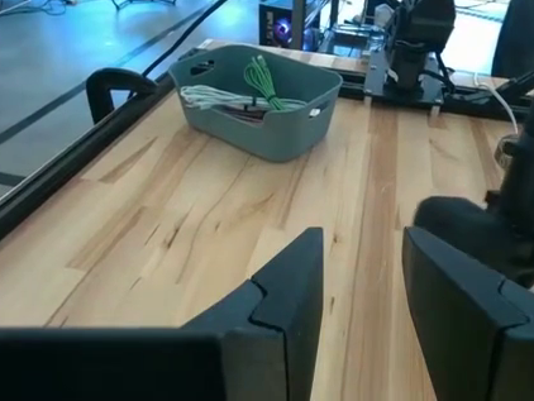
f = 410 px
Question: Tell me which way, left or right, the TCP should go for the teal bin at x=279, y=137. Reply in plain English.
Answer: I'd say left.

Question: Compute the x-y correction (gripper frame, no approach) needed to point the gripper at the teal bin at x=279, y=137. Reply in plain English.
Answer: Move the gripper 6.8cm to the left and 6.4cm down.

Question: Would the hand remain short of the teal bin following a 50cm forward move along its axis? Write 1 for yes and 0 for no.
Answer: 0

